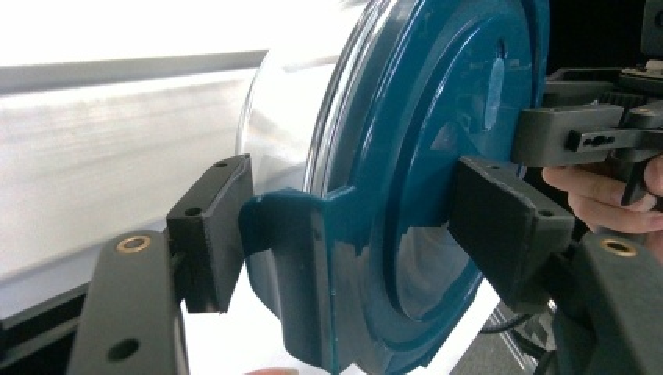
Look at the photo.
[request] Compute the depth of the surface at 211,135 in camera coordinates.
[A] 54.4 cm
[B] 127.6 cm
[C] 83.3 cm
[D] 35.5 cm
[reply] [D]
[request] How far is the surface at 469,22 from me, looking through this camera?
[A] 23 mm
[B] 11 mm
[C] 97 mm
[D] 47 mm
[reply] [C]
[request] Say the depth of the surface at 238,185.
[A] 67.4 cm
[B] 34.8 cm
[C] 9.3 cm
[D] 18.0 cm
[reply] [C]
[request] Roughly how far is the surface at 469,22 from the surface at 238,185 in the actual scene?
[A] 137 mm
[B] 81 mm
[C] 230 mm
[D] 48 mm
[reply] [B]
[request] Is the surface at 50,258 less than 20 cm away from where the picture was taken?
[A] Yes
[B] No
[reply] [B]
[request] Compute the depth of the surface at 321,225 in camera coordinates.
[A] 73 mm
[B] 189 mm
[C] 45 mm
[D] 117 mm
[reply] [A]
